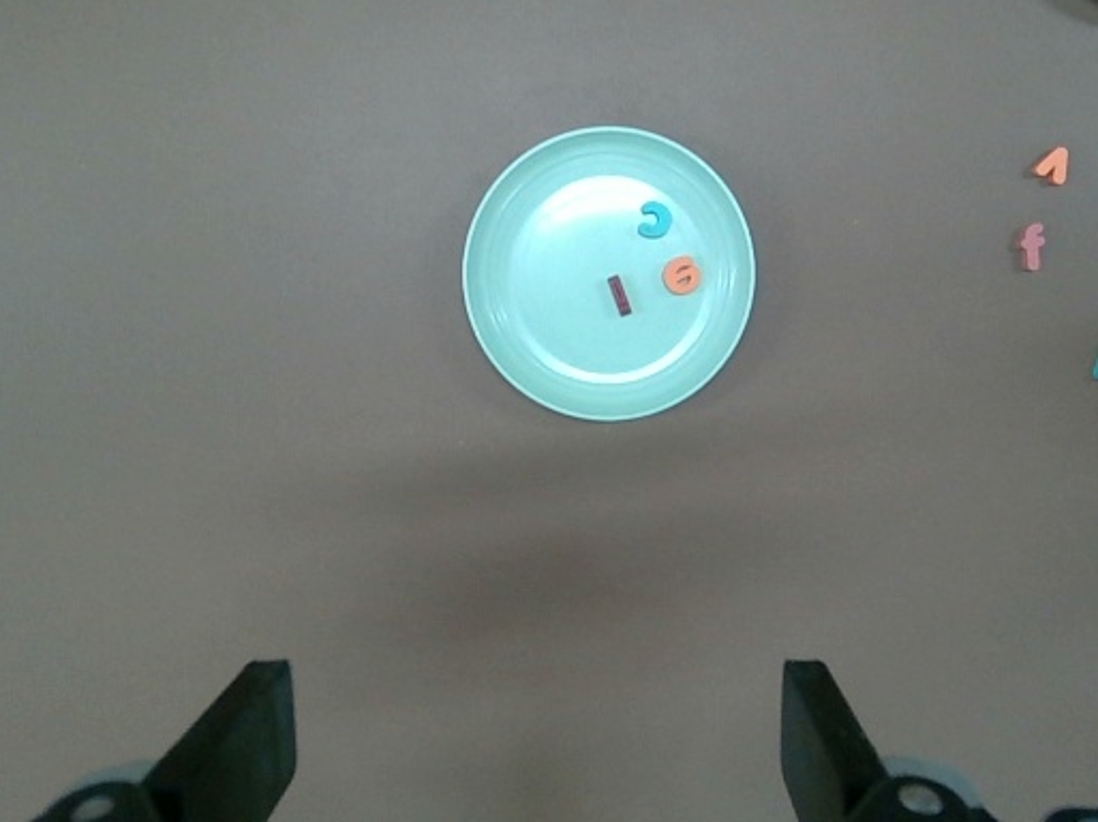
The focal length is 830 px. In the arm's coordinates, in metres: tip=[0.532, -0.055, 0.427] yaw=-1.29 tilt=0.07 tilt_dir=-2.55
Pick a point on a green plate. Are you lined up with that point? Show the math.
Green plate: at (578, 322)
Spot straight below the gripper: (565, 357)
Error right in the image ≈ 0.010 m
Error up in the image ≈ 0.024 m
Image right, in the arm's axes = (cos(yaw), sin(yaw)) = (cos(-1.29), sin(-1.29)) = (0.277, -0.961)
Image up, in the arm's axes = (-sin(yaw), cos(yaw)) = (0.961, 0.277)
Move = error right × image right + error up × image up = 0.010 × (0.277, -0.961) + 0.024 × (0.961, 0.277) = (0.026, -0.003) m
Goal = tip + move = (0.532, -0.055) + (0.026, -0.003) = (0.558, -0.058) m
Distance to move = √(0.026² + (-0.003)²) = 0.026 m
Lined up (within 0.02 m)? 0.026 ≥ 0.02, so no
